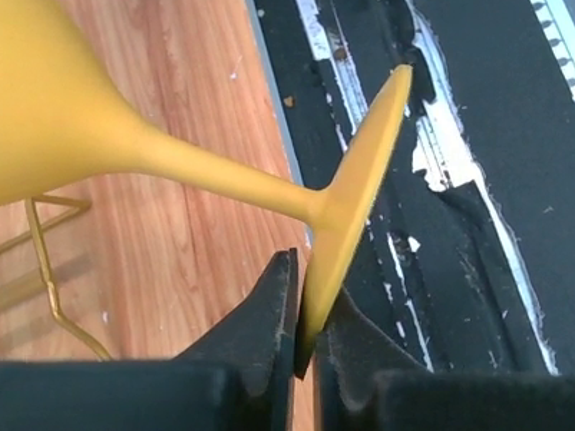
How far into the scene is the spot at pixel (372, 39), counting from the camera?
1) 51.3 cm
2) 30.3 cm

2

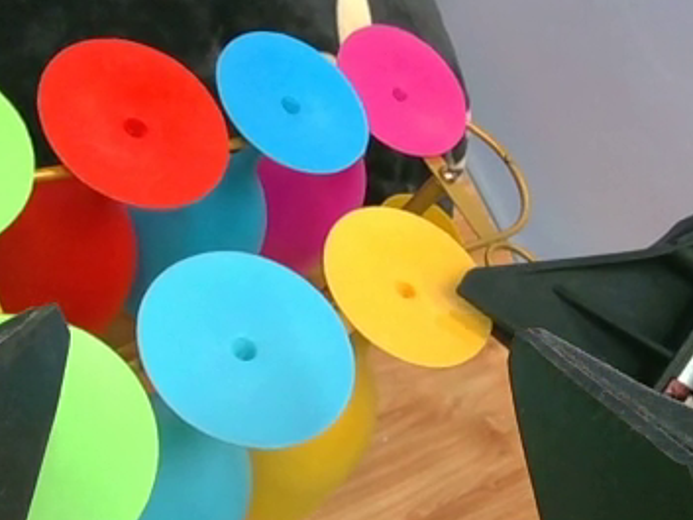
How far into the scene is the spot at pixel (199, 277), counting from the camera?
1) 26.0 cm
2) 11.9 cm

1

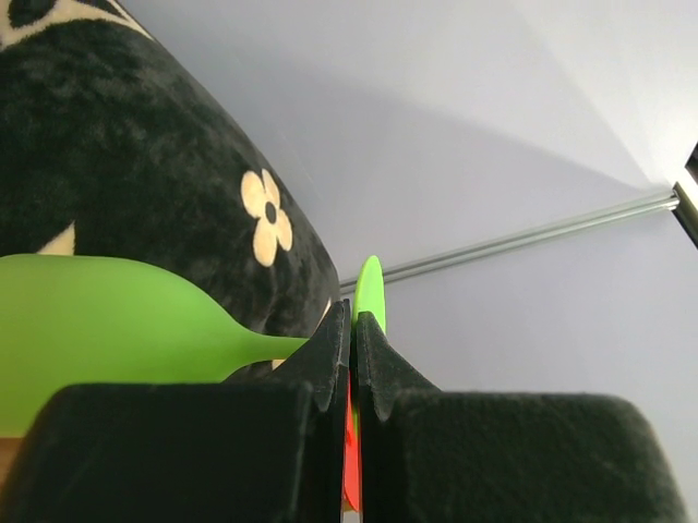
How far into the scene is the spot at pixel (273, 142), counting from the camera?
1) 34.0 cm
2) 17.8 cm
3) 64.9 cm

3

